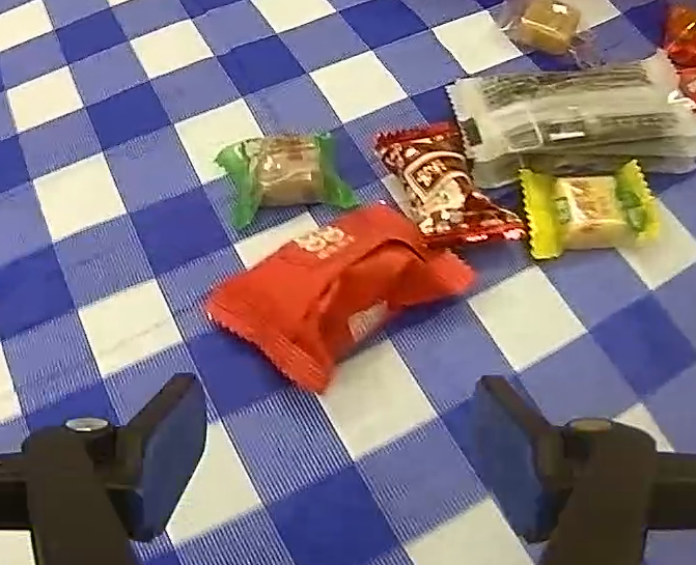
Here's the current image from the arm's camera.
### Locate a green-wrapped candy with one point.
<284, 171>

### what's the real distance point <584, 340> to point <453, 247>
The vector from point <584, 340> to point <453, 247> has a length of 0.052m.

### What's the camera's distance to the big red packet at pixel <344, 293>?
The big red packet at pixel <344, 293> appears at a camera distance of 0.214m.

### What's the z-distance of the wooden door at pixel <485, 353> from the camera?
I can't find the wooden door in this picture.

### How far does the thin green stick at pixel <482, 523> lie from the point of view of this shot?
There isn't a thin green stick in this view.

